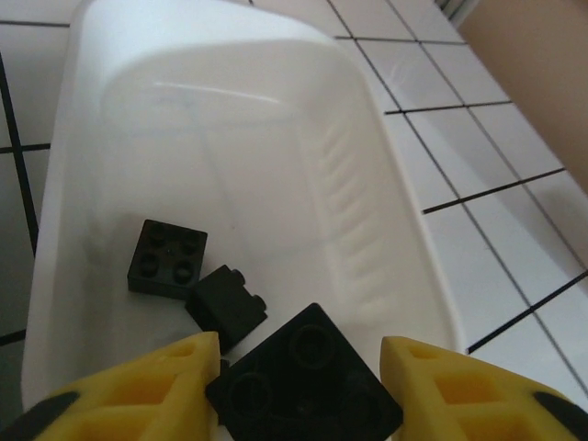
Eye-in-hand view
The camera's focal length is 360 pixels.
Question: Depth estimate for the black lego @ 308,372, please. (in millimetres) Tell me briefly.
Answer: The camera is separated from the black lego @ 308,372 by 79 millimetres.

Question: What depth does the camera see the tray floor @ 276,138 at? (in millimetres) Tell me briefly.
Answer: The depth of the tray floor @ 276,138 is 262 millimetres.

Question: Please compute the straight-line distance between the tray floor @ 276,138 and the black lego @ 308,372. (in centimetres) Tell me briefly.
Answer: The 3D distance between the tray floor @ 276,138 and the black lego @ 308,372 comes to 20.5 centimetres.

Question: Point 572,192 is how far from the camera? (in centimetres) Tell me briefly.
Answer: Along the camera's viewing axis, point 572,192 is 38.7 centimetres out.

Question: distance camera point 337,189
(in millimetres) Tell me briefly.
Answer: Point 337,189 lies at roughly 245 millimetres from the camera.

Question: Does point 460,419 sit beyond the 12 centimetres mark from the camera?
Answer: no

